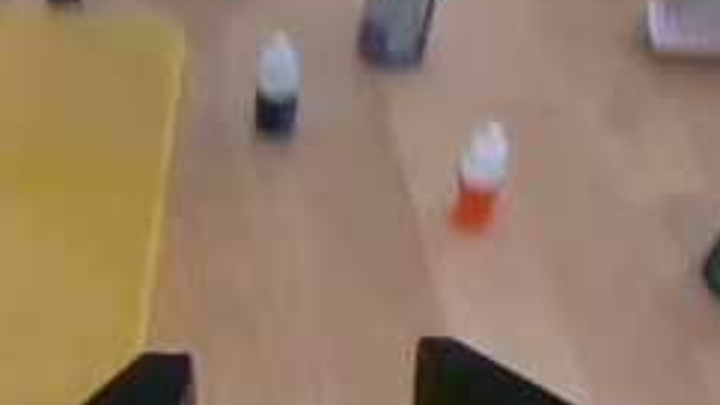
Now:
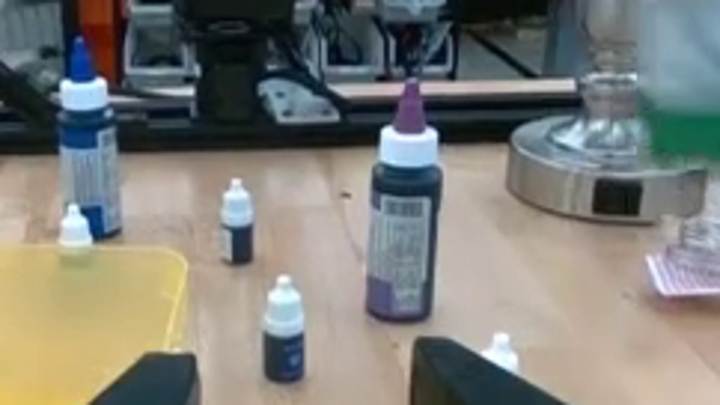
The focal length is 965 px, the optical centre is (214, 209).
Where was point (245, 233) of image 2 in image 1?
out of view
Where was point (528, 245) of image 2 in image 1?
out of view
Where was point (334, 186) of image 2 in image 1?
out of view
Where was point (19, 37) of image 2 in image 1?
out of view
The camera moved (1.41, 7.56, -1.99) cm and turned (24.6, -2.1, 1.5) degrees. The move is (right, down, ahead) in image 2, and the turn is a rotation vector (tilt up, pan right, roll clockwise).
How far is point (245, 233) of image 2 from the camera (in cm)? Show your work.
In image 1: out of view, so can't triangulate
Depth ≈ 54.7 cm
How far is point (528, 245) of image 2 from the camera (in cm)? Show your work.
In image 1: out of view, so can't triangulate
Depth ≈ 56.7 cm
